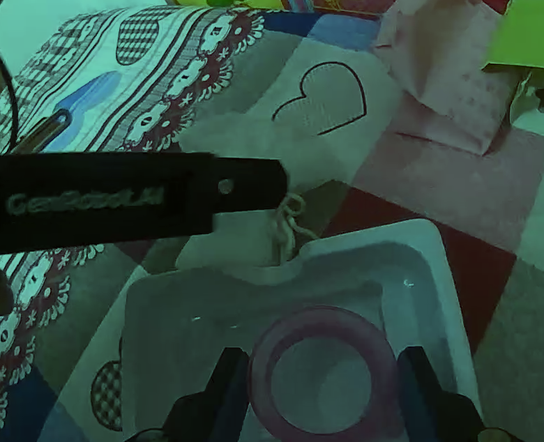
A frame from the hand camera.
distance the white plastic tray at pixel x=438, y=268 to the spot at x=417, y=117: 8.7 centimeters
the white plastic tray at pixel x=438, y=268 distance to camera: 14.2 centimeters
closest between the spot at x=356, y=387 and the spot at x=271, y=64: the spot at x=356, y=387
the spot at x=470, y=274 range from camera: 14.8 centimeters
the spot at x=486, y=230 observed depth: 15.5 centimeters
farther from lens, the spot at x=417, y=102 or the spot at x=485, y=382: the spot at x=417, y=102
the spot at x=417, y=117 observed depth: 19.5 centimeters
